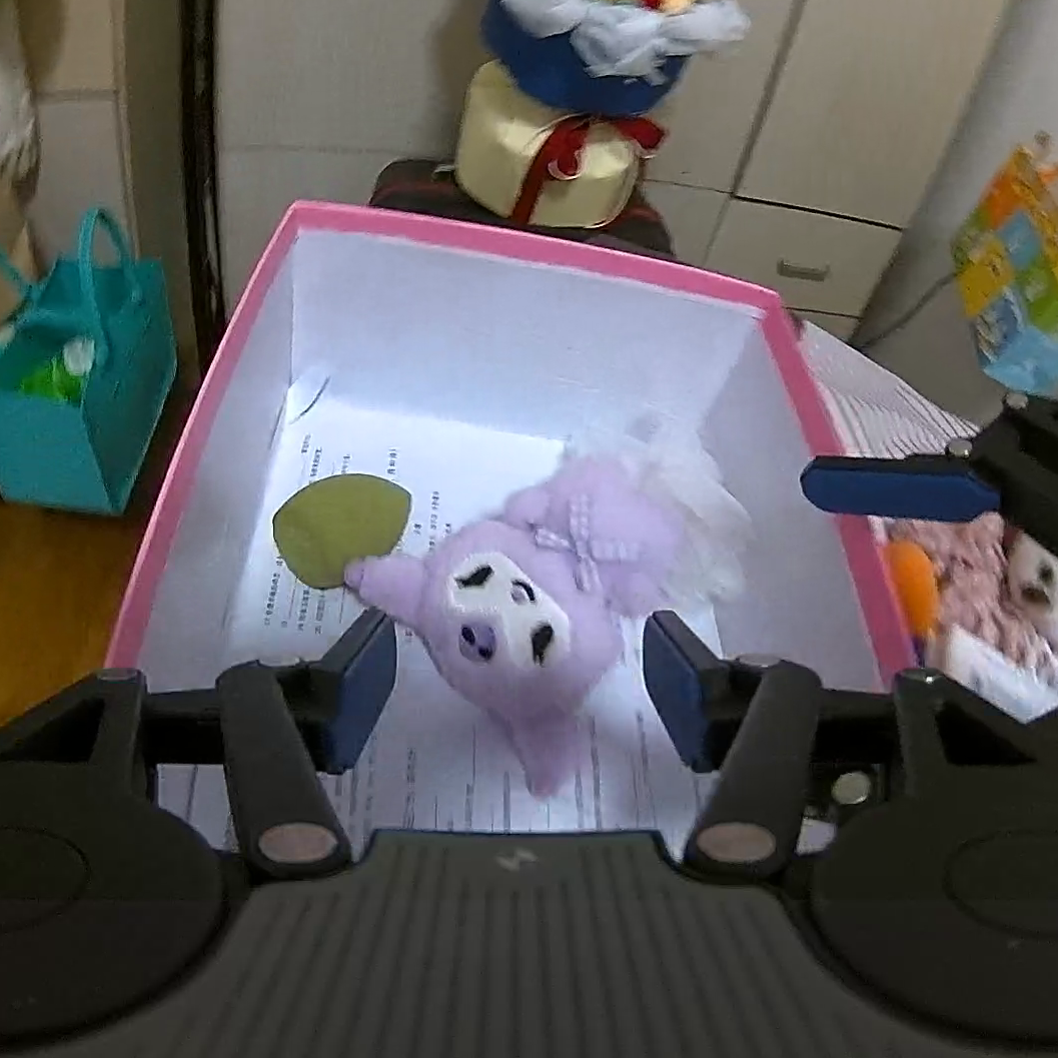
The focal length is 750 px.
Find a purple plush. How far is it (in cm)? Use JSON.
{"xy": [516, 605], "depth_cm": 24.8}
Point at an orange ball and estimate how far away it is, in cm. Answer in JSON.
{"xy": [912, 569], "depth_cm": 30.8}
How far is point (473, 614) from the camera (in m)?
0.247
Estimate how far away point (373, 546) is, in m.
0.268
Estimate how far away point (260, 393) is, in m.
0.266
